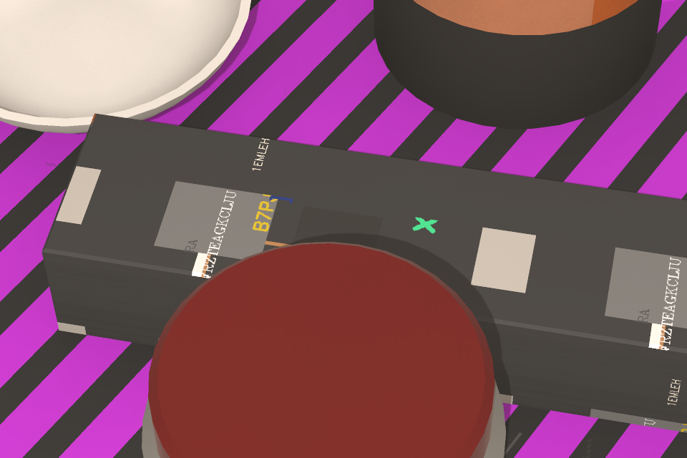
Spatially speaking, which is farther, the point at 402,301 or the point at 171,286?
the point at 171,286

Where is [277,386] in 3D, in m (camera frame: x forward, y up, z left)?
(0.402, -0.032, 0.013)

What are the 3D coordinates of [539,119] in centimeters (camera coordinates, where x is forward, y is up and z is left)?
(59.2, 3.3, -5.8)

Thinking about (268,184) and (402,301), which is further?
(268,184)

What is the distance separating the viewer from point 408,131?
596mm

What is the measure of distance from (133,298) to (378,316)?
0.135 m

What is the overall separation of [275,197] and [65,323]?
69 mm

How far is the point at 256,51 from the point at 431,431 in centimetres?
24.6

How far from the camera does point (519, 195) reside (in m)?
0.532

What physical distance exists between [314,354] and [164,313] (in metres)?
0.135

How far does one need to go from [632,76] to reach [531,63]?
0.139 ft

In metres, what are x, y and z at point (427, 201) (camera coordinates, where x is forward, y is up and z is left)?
(0.531, 0.007, -0.022)

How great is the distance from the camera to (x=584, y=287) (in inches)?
20.18

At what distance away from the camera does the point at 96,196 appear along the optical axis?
21.03 inches

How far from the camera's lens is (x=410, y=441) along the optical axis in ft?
1.289

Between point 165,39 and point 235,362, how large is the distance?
0.751 feet

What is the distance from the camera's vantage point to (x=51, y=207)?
0.580 m

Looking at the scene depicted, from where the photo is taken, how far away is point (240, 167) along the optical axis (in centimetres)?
54.0

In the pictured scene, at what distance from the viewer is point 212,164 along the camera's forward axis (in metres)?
0.540

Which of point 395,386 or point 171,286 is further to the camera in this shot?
point 171,286

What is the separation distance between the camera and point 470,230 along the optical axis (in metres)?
0.525
